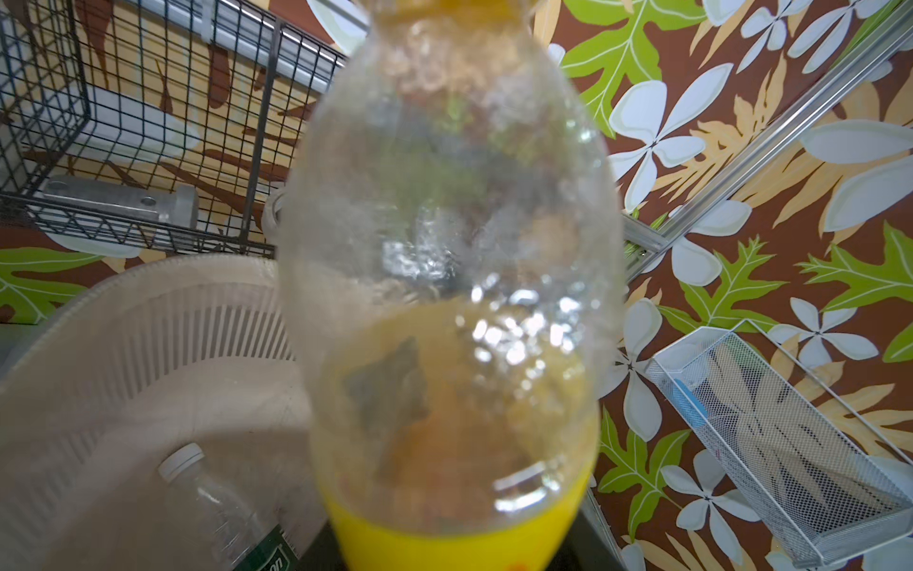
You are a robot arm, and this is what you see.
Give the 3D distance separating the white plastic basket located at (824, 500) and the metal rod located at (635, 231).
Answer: Somewhere around 434 mm.
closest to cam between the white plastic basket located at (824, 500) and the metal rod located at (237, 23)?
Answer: That would be the metal rod.
